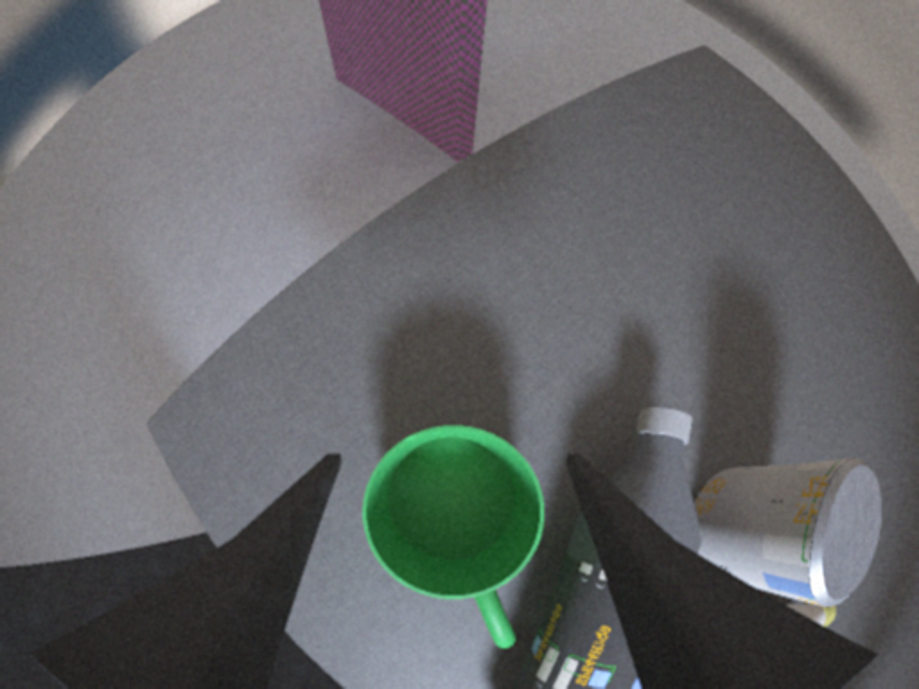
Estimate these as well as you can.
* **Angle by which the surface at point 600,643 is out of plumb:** 60 deg
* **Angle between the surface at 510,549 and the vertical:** 0 deg
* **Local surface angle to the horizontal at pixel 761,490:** 90 deg
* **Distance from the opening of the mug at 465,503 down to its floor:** 0.058 metres
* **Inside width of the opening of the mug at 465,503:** 0.070 metres
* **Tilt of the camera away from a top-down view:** 17 deg
